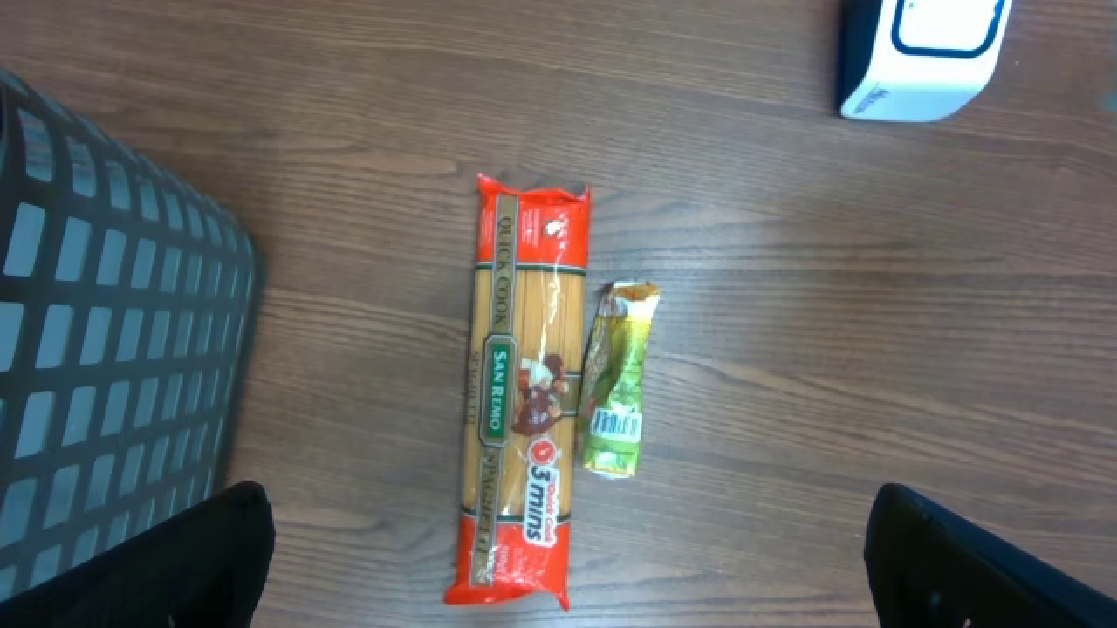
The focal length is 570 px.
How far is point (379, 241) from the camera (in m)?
0.443
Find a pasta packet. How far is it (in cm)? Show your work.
Position in the image: (533, 246)
Endpoints: (468, 390), (578, 396)
Size in pixels = √((578 − 468)² + (396 − 390)²) = 110 px
True size ≈ 8.1 cm
Distance from the camera = focal length × true size / size in pixels = 570 × 8.1 / 110 = 42.0 cm
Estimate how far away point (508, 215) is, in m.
0.415
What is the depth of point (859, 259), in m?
0.451
